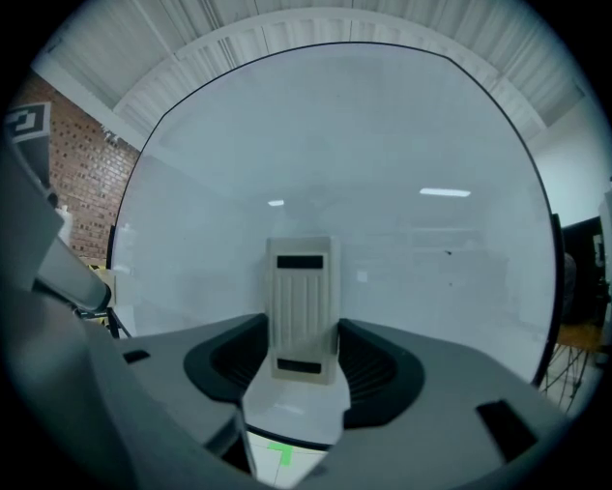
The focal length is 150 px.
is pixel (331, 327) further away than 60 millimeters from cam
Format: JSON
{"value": true}
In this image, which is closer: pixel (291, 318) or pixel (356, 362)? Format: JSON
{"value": "pixel (356, 362)"}
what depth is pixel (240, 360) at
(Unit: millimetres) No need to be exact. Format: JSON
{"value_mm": 61}
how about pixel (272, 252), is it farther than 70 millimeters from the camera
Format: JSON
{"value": true}
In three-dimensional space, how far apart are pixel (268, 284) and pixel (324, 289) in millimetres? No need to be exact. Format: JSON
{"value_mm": 37}
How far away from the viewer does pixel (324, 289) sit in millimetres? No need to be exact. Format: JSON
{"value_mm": 91}
